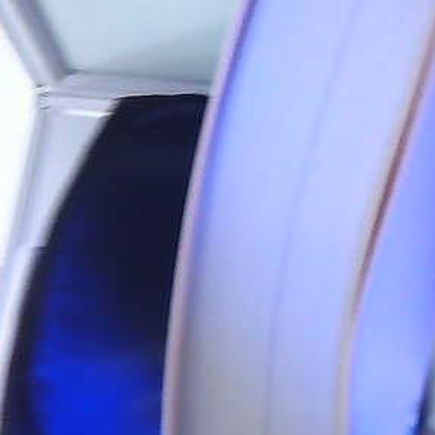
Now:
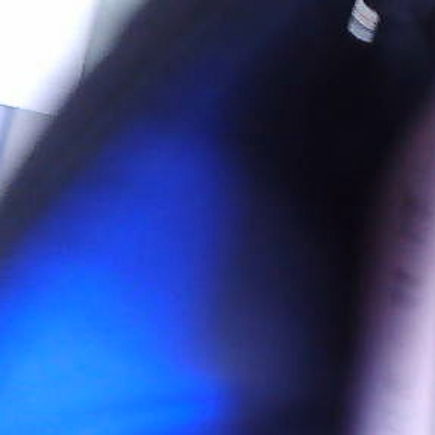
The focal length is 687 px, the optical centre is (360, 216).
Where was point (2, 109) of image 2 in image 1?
hidden
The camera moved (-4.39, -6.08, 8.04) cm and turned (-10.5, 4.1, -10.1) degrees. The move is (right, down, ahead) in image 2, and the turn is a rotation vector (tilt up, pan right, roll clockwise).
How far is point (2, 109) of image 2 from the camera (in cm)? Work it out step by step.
In image 1: hidden, so can't triangulate
Depth by eye ≈ 71.3 cm
